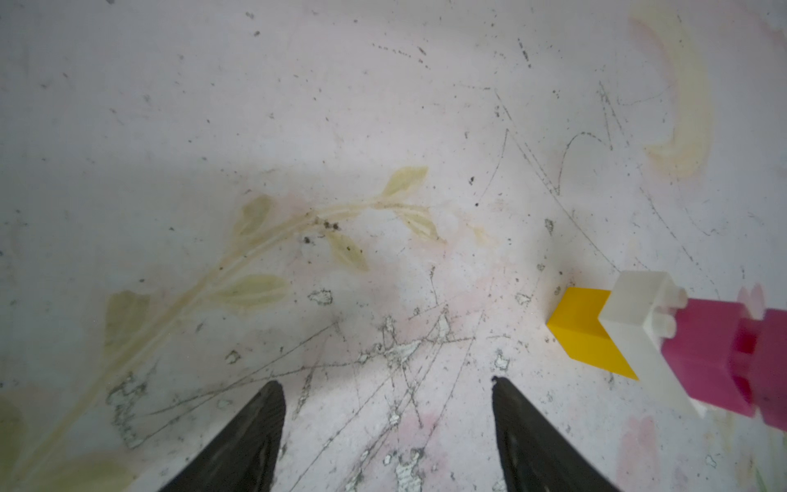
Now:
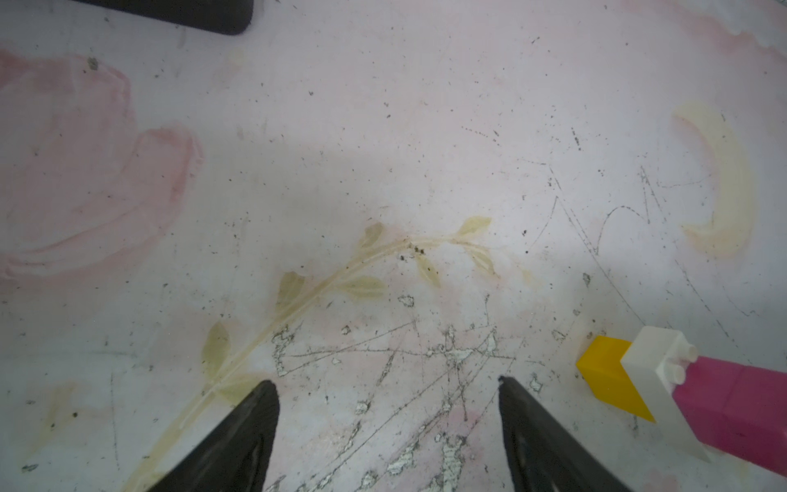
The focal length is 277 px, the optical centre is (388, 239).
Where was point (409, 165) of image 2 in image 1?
[300, 105]
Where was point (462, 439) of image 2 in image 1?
[420, 451]
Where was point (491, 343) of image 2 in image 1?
[443, 326]
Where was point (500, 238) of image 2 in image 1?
[442, 192]
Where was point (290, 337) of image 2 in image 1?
[140, 388]
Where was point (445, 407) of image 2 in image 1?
[393, 420]
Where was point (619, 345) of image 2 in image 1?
[594, 298]
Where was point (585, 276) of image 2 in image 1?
[548, 222]
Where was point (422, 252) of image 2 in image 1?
[336, 227]
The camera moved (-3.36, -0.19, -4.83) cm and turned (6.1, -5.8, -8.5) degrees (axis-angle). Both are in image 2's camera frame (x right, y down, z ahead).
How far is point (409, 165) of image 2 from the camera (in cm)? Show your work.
Match in image 1: (300, 105)
Lens distortion: small, but non-square pixels can throw off triangulation
Estimated depth ~ 18.6 cm
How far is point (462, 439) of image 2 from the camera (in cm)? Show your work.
Match in image 1: (420, 451)
Lens distortion: small, but non-square pixels can throw off triangulation
Estimated depth ~ 17.5 cm
